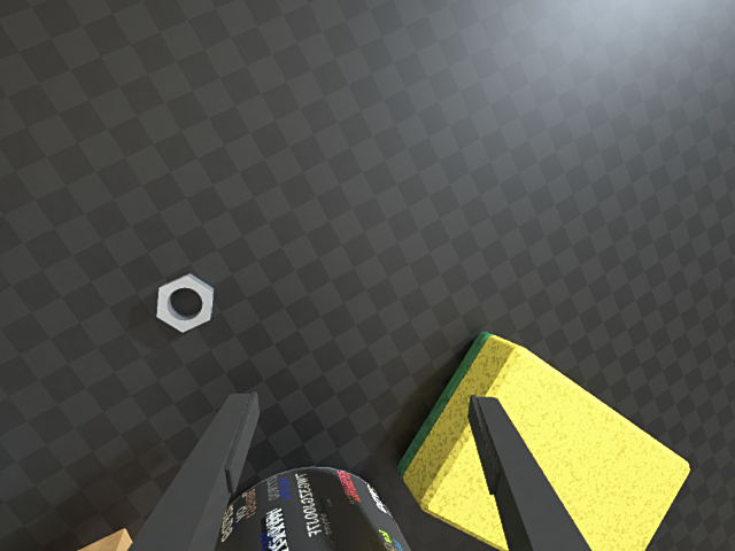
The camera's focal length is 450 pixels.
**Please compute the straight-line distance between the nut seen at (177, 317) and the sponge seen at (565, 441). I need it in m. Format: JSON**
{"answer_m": 0.145}

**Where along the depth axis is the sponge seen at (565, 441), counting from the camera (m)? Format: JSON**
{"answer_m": 0.169}

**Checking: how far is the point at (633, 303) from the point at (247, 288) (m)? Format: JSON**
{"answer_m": 0.169}

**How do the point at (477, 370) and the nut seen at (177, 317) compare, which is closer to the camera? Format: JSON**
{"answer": "nut seen at (177, 317)"}

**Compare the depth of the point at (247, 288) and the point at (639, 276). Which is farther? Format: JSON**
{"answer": "point at (639, 276)"}

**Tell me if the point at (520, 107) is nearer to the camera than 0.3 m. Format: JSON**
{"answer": true}

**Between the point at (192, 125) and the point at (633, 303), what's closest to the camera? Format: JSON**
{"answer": "point at (192, 125)"}

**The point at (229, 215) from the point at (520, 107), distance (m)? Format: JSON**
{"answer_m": 0.121}

